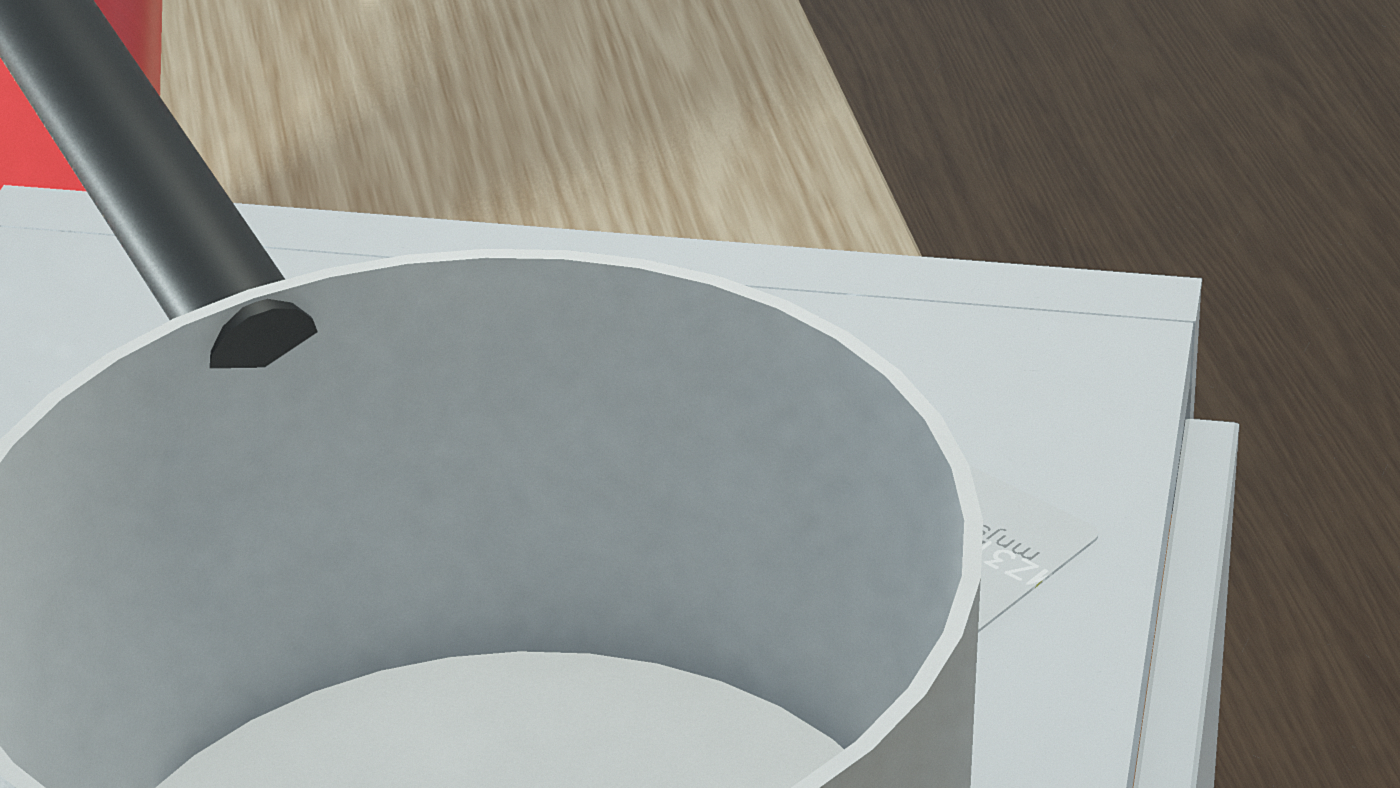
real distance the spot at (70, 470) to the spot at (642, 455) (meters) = 0.11
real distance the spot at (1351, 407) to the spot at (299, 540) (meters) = 1.84
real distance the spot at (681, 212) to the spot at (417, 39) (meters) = 0.20
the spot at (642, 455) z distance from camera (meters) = 0.62
